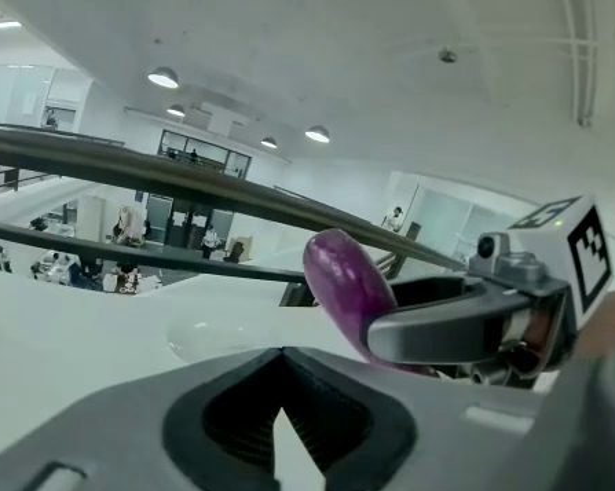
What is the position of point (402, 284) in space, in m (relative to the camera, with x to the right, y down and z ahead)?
(0.080, 0.032, 0.167)

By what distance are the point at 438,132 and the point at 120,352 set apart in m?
4.915

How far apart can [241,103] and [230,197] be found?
7.149 meters

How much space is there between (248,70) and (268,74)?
1.663 ft

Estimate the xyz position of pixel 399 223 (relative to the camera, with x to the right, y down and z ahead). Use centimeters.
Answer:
(246.4, -58.9, 539.7)

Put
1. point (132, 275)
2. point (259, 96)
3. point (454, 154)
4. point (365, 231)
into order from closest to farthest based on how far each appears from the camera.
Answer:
1. point (365, 231)
2. point (454, 154)
3. point (132, 275)
4. point (259, 96)

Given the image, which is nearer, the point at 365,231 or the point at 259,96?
the point at 365,231

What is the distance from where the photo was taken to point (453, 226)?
4.717m

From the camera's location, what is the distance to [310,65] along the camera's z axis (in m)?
3.473

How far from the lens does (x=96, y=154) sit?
0.268 m

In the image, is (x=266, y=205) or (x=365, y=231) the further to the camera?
(x=365, y=231)

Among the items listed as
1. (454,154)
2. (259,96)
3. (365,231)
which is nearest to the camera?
(365,231)

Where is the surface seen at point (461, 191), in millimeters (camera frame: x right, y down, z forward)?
(3774, -1306, 4495)

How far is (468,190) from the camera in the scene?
4314 mm

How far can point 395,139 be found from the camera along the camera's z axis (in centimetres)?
428.1

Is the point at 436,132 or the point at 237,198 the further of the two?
the point at 436,132

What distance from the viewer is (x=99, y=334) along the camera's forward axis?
0.687 feet

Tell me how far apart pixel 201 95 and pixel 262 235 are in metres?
5.476

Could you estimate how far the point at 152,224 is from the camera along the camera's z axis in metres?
6.821

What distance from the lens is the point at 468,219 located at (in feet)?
14.640

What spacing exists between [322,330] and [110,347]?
0.436 meters

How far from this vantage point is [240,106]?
573.5cm

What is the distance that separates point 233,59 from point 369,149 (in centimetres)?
381.7
